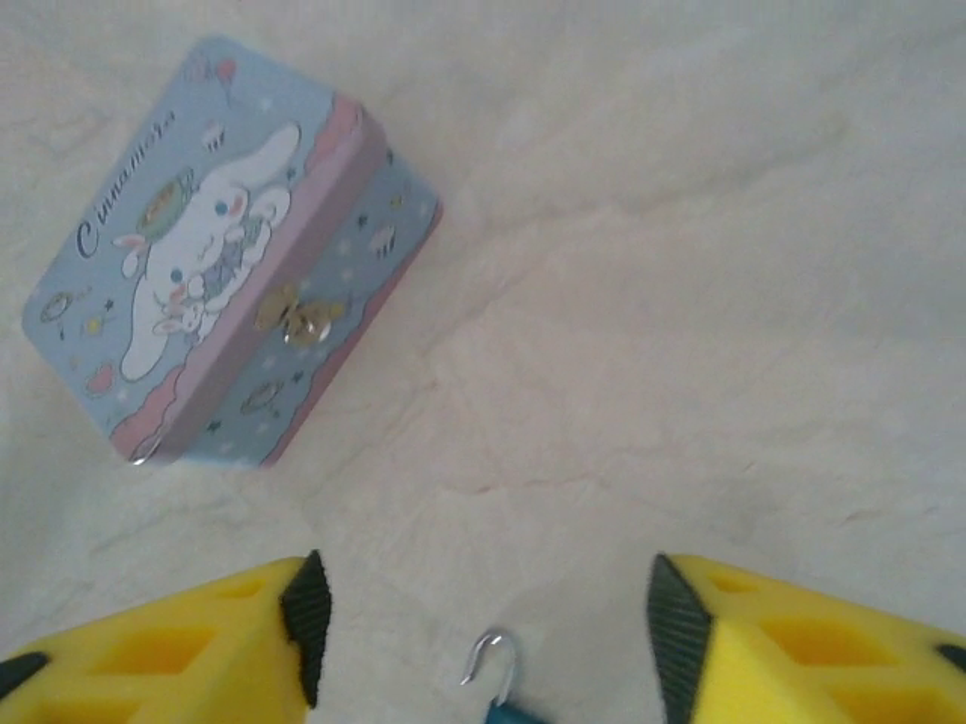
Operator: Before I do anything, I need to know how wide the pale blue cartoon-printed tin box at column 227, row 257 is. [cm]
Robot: 14.4cm
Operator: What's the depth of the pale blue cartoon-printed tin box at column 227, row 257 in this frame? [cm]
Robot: Estimated at 24.4cm.
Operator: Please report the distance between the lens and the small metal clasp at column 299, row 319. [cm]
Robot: Estimated at 25.6cm.
